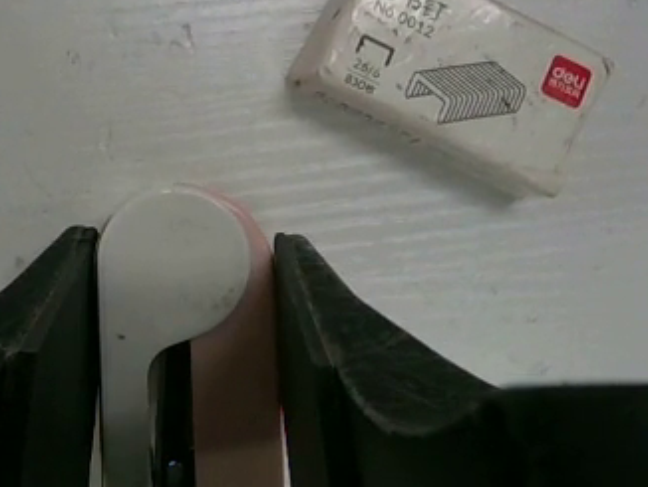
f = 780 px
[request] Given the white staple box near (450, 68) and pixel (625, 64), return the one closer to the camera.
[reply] The white staple box near (450, 68).
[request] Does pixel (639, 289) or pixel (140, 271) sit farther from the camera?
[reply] Pixel (639, 289).
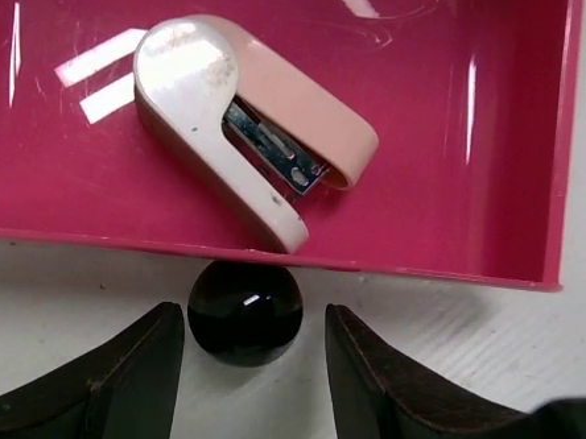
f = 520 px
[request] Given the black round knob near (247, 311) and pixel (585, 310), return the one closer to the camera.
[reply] The black round knob near (247, 311).
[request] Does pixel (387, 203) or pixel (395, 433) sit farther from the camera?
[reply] Pixel (387, 203).
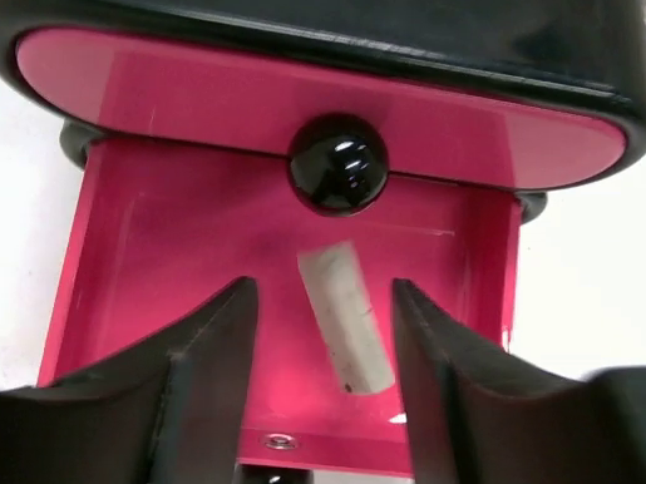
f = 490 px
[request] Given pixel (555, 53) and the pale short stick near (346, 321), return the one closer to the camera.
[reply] Pixel (555, 53).
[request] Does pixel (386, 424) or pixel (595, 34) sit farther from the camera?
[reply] Pixel (386, 424).
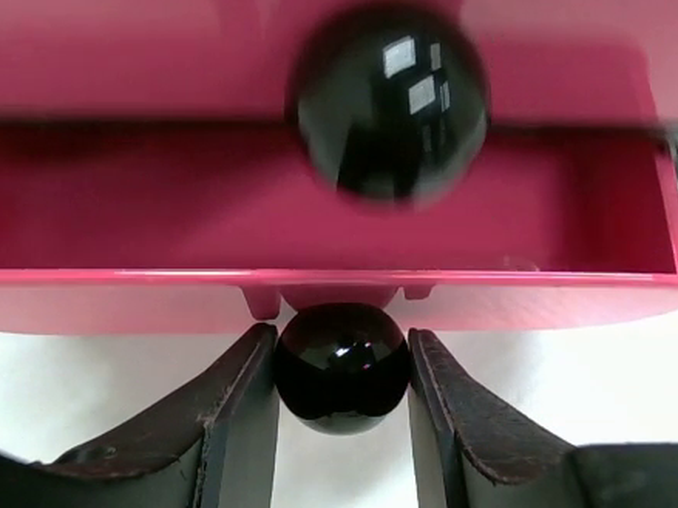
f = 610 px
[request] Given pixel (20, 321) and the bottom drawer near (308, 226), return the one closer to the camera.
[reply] Pixel (20, 321).
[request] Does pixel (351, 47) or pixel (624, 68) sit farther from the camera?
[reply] Pixel (624, 68).
